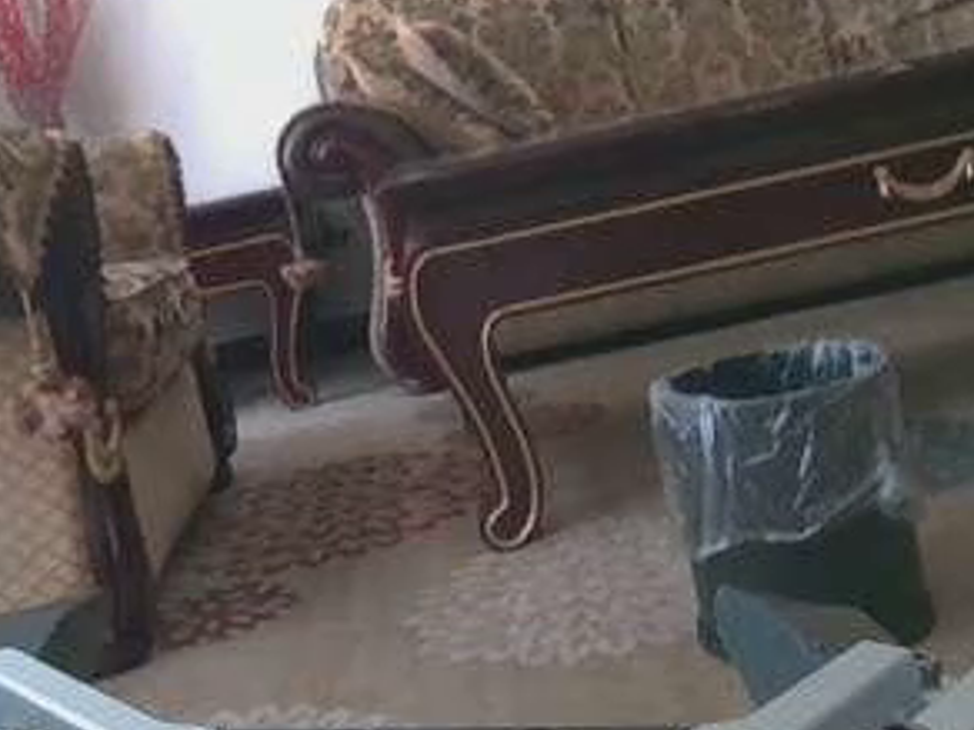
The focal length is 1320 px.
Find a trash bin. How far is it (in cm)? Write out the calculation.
Pixel: (778, 445)
Edges: (677, 520), (908, 484)
Size in the image = sqrt((908 - 677)**2 + (520 - 484)**2) = 234 px
Actual size ~ 20.3 cm
Depth = focal length * actual size / size in the image = 1320 * 20.3 / 234 = 114.5 cm
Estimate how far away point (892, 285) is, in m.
2.822
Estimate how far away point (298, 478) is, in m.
2.364
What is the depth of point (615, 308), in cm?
277.2
